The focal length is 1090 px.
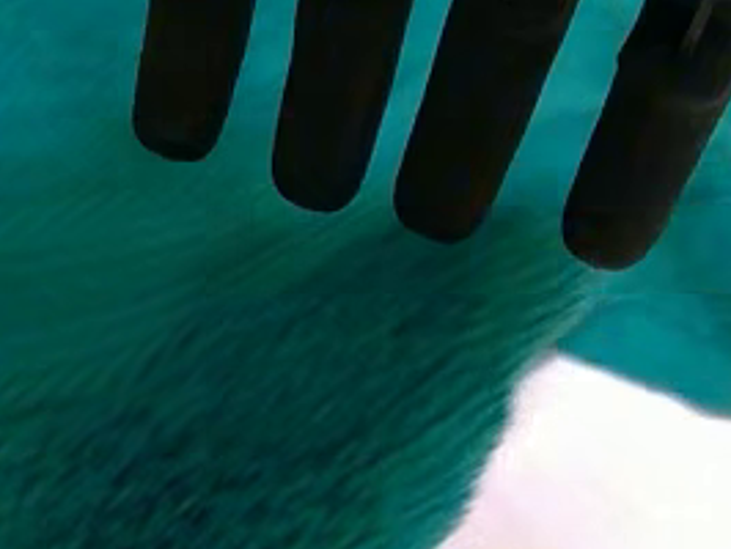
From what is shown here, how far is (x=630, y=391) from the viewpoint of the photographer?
0.792ft

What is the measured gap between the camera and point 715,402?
0.259 metres

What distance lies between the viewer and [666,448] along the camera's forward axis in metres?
0.237

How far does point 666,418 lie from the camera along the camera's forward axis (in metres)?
0.244

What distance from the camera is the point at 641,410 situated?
0.788ft

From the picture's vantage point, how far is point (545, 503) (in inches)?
8.04
